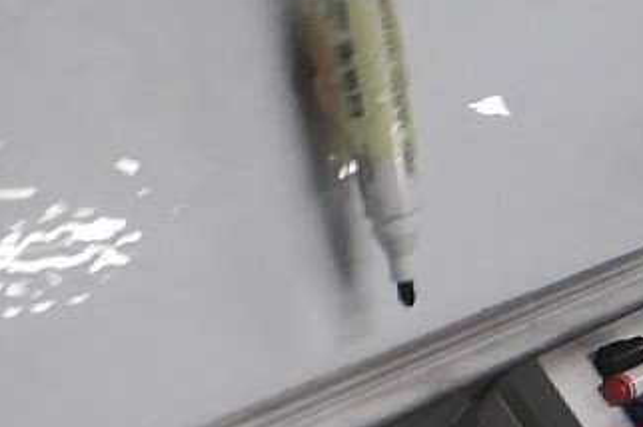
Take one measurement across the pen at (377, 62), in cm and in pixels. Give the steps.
Actual size ≈ 1.8 cm
Opposite edges: (337, 68), (404, 58)
Size in pixels = √((404 - 337)² + (68 - 58)²) = 68 px
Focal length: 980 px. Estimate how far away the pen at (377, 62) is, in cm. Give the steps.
Depth = focal length × actual size / size in pixels = 980 × 1.8 / 68 = 25.9 cm
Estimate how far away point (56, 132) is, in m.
0.220
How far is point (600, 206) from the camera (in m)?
0.329
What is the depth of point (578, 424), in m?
0.495
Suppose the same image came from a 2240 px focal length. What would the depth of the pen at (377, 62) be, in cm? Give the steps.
Depth = focal length × actual size / size in pixels = 2240 × 1.8 / 68 = 59.3 cm
